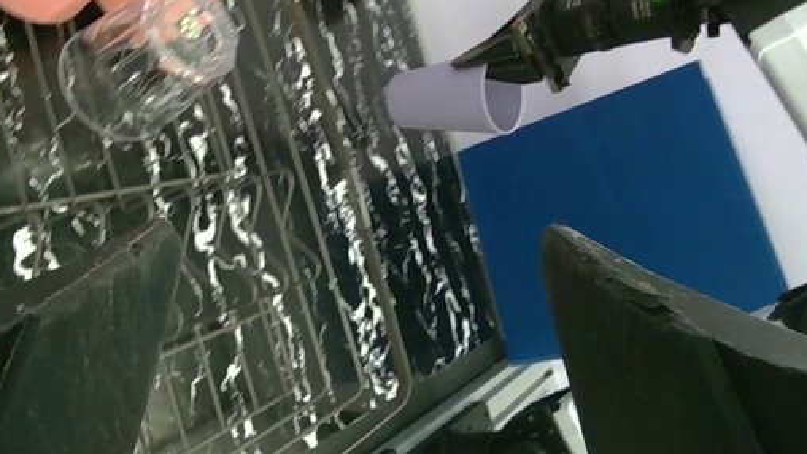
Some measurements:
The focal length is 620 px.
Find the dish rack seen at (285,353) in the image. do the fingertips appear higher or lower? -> The fingertips are higher in the image.
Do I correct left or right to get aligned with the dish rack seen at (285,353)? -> Left, judging by the image.
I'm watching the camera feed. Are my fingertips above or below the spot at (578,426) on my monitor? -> The fingertips appear above the spot at (578,426) in the picture.
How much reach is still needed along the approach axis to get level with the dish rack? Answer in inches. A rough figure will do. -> Approximately 5 inches.
